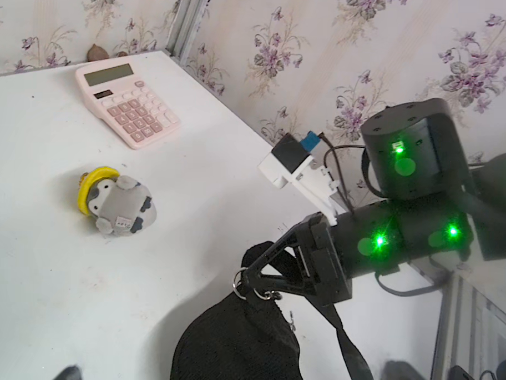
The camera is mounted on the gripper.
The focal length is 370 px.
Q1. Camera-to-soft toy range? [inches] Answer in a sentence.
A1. In camera coordinates, the soft toy has a depth of 16.0 in.

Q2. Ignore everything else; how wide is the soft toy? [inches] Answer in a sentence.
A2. From the image, the width of the soft toy is estimated at 3.0 in.

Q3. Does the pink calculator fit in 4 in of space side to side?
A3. no

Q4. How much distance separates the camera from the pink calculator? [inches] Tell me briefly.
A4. The pink calculator is at a depth of 23.0 in.

